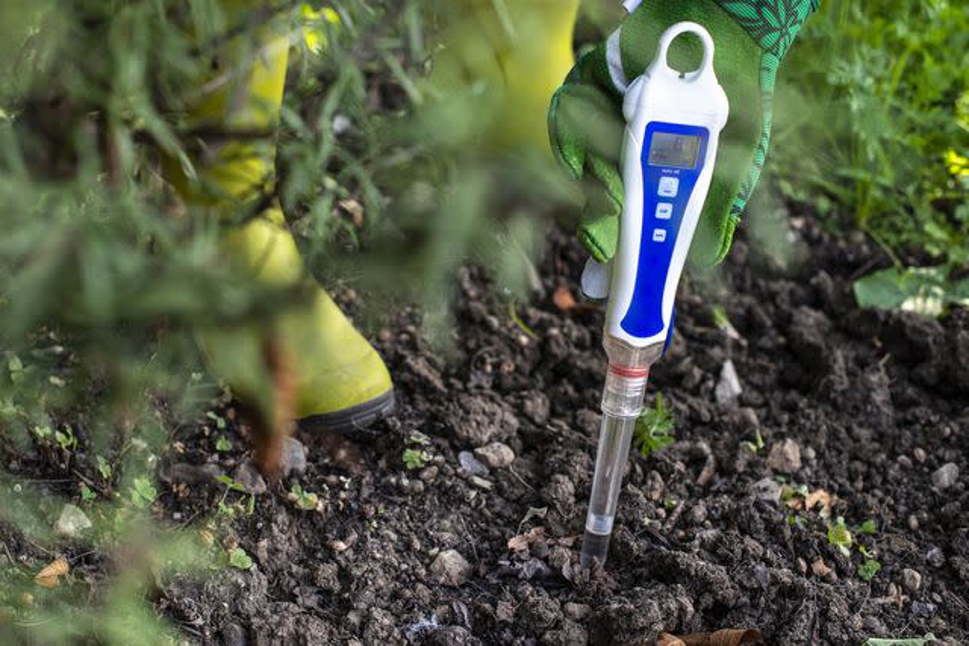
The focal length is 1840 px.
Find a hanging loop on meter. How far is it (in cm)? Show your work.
Pixel: (677, 34)
Edges: (660, 38), (712, 62)
Size in the image = sqrt((712 - 660)^2 + (62 - 38)^2) = 57 px
Real size: about 2.8 cm
Depth = focal length * real size / size in the image = 1840 * 2.8 / 57 = 90.4 cm
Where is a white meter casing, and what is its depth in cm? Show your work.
Pixel: (662, 186)
Edges: (635, 347), (692, 23)
Size in the image = sqrt((692 - 635)^2 + (347 - 23)^2) = 329 px
Real size: about 16.4 cm
Depth = focal length * real size / size in the image = 1840 * 16.4 / 329 = 91.7 cm
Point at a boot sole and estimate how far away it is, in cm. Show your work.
Pixel: (352, 418)
Edges: (302, 430), (395, 404)
Size in the image = sqrt((395 - 302)^2 + (430 - 404)^2) = 97 px
Real size: about 6.1 cm
Depth = focal length * real size / size in the image = 1840 * 6.1 / 97 = 115.7 cm
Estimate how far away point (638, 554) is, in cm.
107.9
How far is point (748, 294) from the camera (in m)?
1.338
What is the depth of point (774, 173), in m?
1.406
